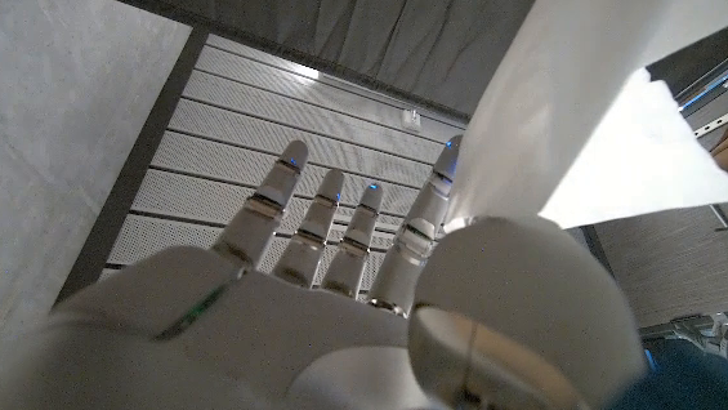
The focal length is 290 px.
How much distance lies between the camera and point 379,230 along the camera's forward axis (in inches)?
55.54

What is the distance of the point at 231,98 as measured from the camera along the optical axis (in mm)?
1521

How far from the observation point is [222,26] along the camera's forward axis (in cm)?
65.3

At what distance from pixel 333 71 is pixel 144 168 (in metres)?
0.93

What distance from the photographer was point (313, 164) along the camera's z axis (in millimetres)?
1503

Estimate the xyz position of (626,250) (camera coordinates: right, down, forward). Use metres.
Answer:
(1.659, 0.268, 1.720)

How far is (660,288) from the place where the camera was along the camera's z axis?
1.57 m

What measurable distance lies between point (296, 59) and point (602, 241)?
2164 mm

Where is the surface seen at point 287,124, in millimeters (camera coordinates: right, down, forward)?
(-395, -388, 1568)

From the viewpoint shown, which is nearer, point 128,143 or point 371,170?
point 128,143

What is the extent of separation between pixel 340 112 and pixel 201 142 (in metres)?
0.76

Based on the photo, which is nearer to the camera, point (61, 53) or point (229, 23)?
point (229, 23)

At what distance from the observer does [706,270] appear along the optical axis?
140.6 centimetres

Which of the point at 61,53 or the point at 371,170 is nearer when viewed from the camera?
the point at 61,53

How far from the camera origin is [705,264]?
141.1 centimetres

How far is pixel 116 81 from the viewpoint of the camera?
1.06 metres

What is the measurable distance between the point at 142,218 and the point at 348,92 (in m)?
1.27
